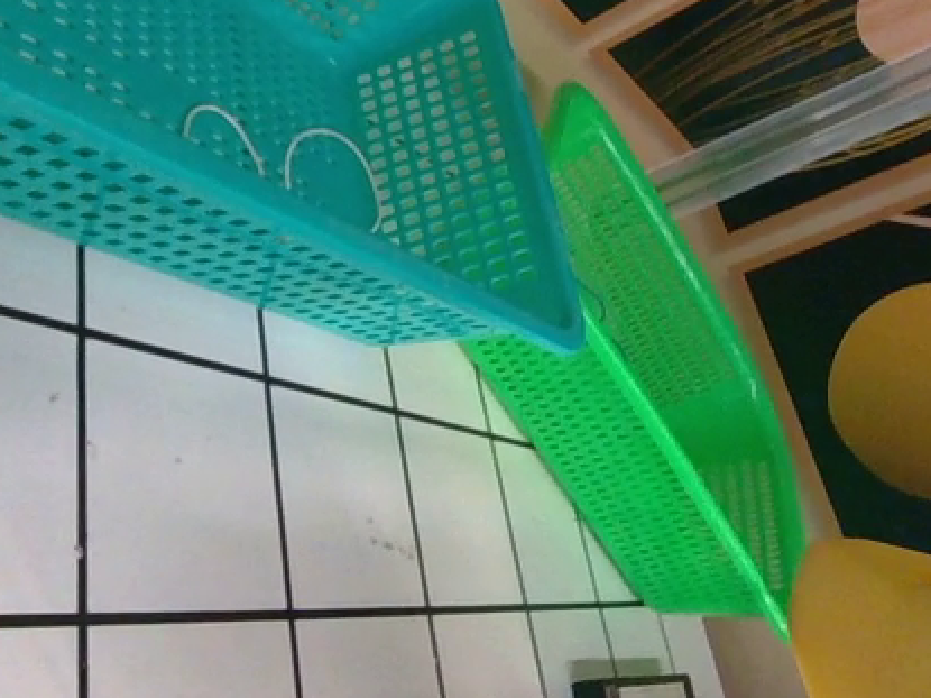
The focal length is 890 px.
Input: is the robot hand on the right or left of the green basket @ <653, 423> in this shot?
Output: left
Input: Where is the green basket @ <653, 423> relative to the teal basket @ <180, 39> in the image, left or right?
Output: right
